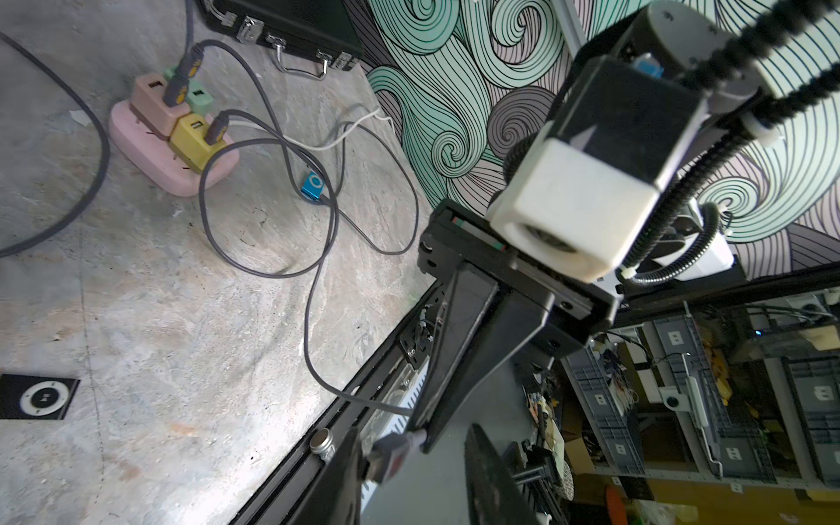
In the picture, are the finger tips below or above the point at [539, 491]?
above
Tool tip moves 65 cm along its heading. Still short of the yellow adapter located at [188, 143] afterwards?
no
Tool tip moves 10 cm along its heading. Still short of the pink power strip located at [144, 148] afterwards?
yes
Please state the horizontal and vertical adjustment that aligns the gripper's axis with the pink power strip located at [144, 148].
10.9 in left, then 2.2 in up
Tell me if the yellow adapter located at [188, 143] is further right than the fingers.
no
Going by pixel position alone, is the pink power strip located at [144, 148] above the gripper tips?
yes
